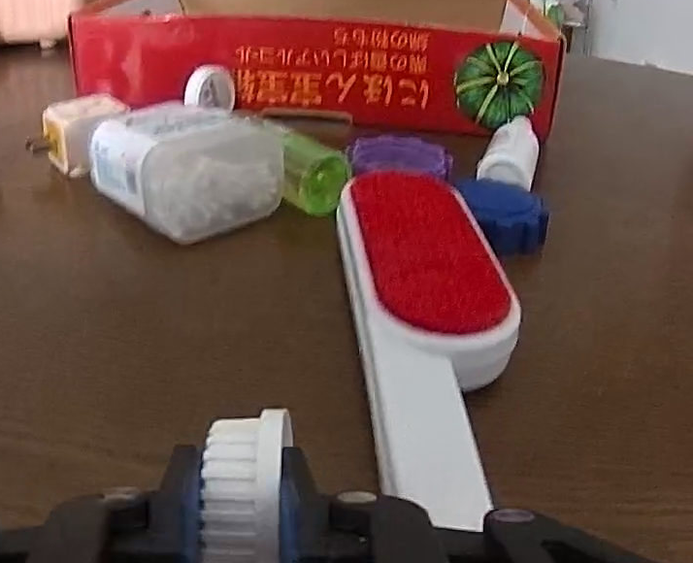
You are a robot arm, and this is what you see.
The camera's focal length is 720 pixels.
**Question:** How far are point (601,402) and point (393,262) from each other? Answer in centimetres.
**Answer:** 8.9cm

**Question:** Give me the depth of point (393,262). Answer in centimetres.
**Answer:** 25.6cm

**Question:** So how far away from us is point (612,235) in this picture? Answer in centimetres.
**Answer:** 35.6cm

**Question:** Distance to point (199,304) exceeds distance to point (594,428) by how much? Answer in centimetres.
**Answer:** 4.8cm

